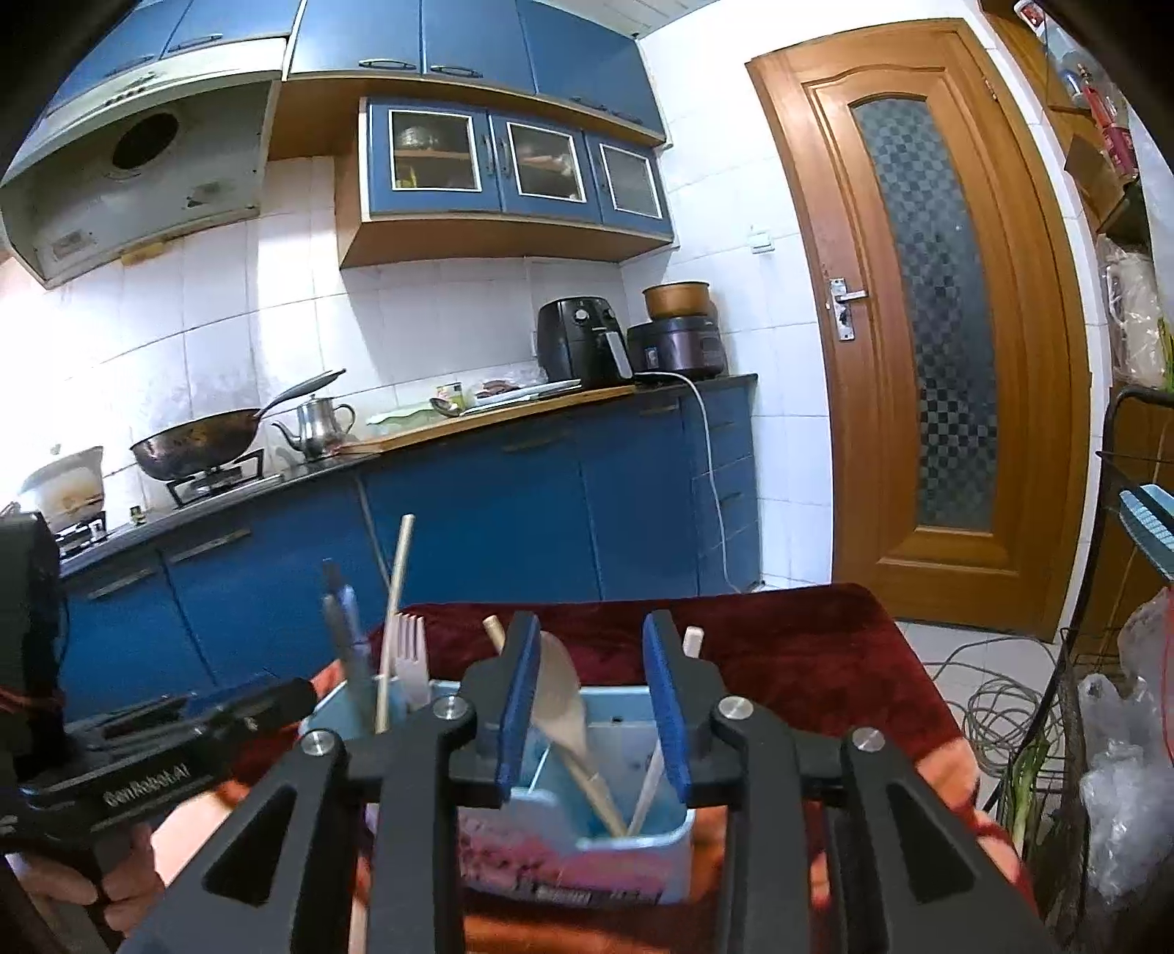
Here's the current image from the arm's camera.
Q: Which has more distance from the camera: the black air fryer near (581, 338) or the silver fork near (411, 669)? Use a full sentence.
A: Between the silver fork near (411, 669) and the black air fryer near (581, 338), the one lying at greater depth is the black air fryer.
